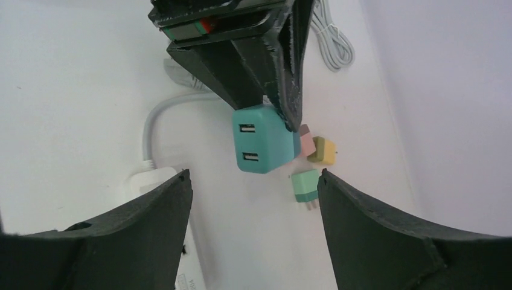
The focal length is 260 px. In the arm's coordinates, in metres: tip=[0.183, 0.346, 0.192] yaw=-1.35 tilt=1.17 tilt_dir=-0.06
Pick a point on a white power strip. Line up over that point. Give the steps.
White power strip: pixel (144, 181)
Where the gripper would land: (242, 176)
Offset right in the picture ~ -0.030 m
Offset up in the picture ~ 0.003 m
Picture right, in the arm's axes = (cos(yaw), sin(yaw)) = (cos(-1.35), sin(-1.35)) = (0.219, -0.976)
Picture up, in the arm's axes = (-sin(yaw), cos(yaw)) = (0.976, 0.219)
Move = offset right * picture right + offset up * picture up = -0.030 * (0.219, -0.976) + 0.003 * (0.976, 0.219) = (-0.004, 0.030) m
New position = tip + move = (0.183, 0.346) + (-0.004, 0.030) = (0.179, 0.376) m
Distance to move = sqrt((-0.004)**2 + 0.030**2) = 0.030 m
Already lined up (within 0.02 m)? 0.030 >= 0.02, so no
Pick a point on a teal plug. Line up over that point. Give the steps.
Teal plug: pixel (265, 142)
Where the gripper would land: (242, 176)
Offset right in the picture ~ 0.005 m
Offset up in the picture ~ 0.018 m
Picture right, in the arm's axes = (cos(yaw), sin(yaw)) = (cos(-1.35), sin(-1.35)) = (0.219, -0.976)
Picture up, in the arm's axes = (-sin(yaw), cos(yaw)) = (0.976, 0.219)
Move = offset right * picture right + offset up * picture up = 0.005 * (0.219, -0.976) + 0.018 * (0.976, 0.219) = (0.019, -0.001) m
New position = tip + move = (0.183, 0.346) + (0.019, -0.001) = (0.202, 0.345) m
Distance to move = sqrt(0.019**2 + (-0.001)**2) = 0.019 m
Already lined up (within 0.02 m)? 0.019 < 0.02, so yes
